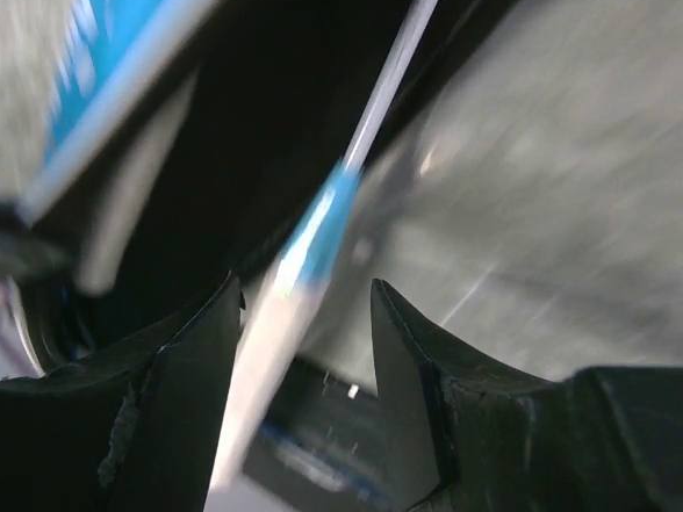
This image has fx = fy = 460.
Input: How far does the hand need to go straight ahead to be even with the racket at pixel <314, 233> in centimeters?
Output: 2.5
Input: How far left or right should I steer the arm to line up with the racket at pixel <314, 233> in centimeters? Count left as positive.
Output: -0.3
